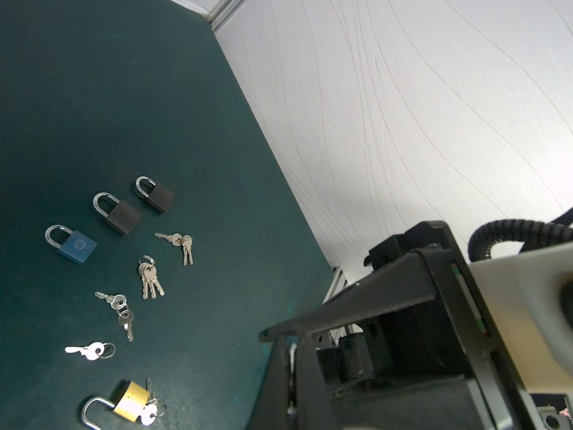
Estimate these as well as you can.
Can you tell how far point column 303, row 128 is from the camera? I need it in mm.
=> Somewhere near 703 millimeters.
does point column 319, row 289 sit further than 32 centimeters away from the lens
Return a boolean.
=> True
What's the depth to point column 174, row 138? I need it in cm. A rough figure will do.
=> Roughly 43 centimeters.
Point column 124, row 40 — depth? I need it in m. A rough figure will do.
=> Somewhere near 0.42 meters.
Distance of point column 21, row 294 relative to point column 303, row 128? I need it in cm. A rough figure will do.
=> It's about 61 centimeters.
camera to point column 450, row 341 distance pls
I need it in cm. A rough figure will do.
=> Approximately 12 centimeters.
